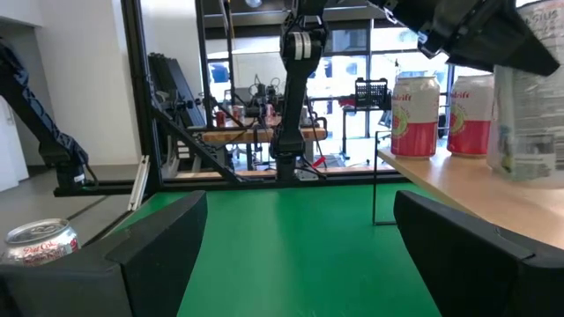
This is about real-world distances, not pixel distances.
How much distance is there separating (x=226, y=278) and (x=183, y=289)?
38.7 centimetres

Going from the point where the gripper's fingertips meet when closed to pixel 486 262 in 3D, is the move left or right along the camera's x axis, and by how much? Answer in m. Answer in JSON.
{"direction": "right", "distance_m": 0.038}

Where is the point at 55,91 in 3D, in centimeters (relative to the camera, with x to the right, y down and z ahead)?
(-288.8, -85.7, 363.7)

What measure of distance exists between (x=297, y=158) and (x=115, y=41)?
3.655 metres

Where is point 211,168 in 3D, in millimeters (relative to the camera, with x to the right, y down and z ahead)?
(-209, 33, 876)

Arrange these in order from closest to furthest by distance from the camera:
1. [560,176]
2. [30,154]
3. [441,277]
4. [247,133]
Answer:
[441,277] → [560,176] → [247,133] → [30,154]

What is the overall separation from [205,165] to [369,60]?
3.752 metres

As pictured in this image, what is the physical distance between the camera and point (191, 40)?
3.872 metres

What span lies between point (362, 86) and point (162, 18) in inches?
112.05

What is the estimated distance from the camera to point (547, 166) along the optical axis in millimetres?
268

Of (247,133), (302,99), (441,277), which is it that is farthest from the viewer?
(247,133)

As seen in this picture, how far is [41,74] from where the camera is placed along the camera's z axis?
3.596 meters

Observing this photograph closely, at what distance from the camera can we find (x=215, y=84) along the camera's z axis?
4011mm

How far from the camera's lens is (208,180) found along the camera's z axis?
878mm

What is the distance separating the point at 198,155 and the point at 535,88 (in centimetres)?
77.6

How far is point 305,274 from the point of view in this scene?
44.2 cm

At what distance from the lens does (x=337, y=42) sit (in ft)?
13.511

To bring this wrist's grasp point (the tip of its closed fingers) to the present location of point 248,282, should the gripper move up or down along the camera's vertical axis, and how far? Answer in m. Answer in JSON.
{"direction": "down", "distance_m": 0.168}

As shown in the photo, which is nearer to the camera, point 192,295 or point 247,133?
point 192,295

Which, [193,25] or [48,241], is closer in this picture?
[48,241]

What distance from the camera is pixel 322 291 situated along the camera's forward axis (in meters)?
0.401

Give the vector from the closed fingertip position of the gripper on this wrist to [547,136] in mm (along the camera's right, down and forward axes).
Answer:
(237, -39, 154)

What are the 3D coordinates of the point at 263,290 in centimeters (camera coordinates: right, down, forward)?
(-2.4, 19.0, 41.0)

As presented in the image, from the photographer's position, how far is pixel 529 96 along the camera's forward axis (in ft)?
0.859

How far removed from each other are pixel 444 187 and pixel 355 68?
4.128 m

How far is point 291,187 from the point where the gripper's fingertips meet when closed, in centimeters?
72.6

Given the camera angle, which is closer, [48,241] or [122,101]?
[48,241]
